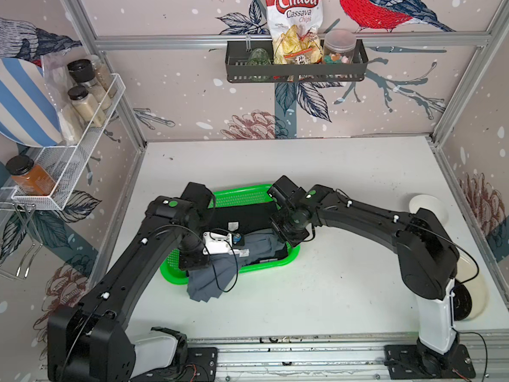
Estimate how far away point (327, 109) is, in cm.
121.7
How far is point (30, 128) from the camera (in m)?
0.697
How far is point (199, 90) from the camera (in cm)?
111.9
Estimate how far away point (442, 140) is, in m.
1.245
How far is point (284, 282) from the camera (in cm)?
88.0
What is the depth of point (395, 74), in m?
1.101
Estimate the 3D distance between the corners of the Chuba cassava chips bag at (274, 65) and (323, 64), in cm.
14.3
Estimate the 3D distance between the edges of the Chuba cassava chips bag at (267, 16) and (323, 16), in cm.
16.6
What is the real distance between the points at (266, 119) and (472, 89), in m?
0.727
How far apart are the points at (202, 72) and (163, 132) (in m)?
0.327
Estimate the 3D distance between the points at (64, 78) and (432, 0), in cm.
100.4
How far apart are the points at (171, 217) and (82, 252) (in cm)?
54.8
